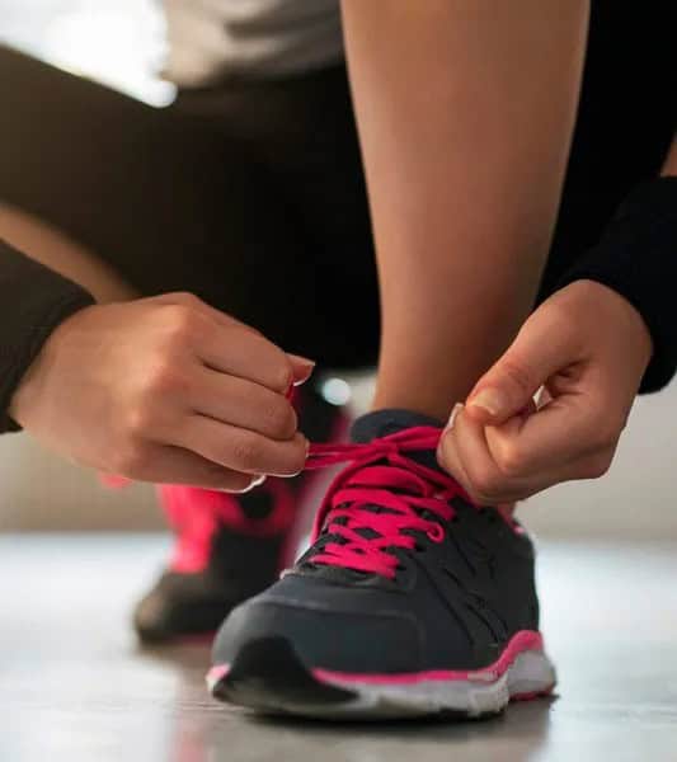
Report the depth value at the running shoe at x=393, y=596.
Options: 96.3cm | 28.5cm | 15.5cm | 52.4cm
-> 96.3cm
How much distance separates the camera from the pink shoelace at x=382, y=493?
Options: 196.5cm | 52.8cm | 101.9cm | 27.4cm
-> 101.9cm
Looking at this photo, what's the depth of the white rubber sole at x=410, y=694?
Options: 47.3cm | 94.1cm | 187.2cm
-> 94.1cm
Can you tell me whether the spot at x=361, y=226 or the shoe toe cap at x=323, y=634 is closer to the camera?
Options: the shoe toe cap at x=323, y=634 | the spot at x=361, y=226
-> the shoe toe cap at x=323, y=634
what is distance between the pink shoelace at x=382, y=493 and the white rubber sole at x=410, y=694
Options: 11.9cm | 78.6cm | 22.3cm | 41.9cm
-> 11.9cm
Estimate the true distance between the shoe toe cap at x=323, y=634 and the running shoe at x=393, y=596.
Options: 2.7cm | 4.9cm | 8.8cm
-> 4.9cm
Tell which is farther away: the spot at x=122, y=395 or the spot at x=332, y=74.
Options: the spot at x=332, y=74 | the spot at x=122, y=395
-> the spot at x=332, y=74
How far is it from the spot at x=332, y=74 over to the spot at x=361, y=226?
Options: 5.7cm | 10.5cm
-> 10.5cm
